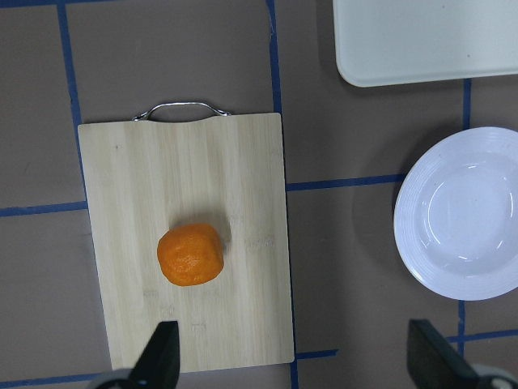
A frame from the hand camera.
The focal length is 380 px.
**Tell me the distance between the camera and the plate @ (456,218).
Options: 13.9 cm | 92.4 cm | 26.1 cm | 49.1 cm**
49.1 cm

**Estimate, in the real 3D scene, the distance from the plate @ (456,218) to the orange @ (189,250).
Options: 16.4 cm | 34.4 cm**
34.4 cm

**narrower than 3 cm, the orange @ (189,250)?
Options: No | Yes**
No

